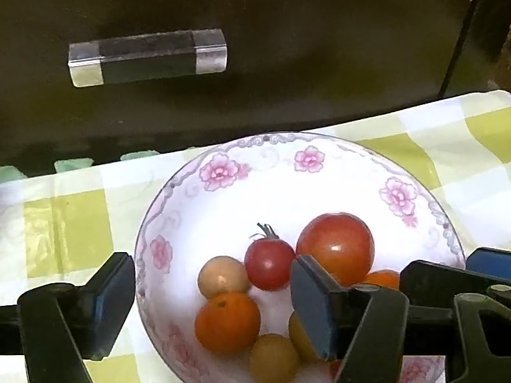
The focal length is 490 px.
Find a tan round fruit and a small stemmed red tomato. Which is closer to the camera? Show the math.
Tan round fruit: at (273, 354), depth ~ 21.9 cm
Small stemmed red tomato: at (269, 258), depth ~ 25.7 cm
Depths: 21.9 < 25.7
Closer: tan round fruit
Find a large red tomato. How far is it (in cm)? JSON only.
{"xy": [338, 240], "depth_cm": 24.6}
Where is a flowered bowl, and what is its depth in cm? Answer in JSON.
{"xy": [280, 181], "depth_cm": 30.9}
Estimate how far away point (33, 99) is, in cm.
29.2
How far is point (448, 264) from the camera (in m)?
0.253
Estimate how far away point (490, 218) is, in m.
0.302
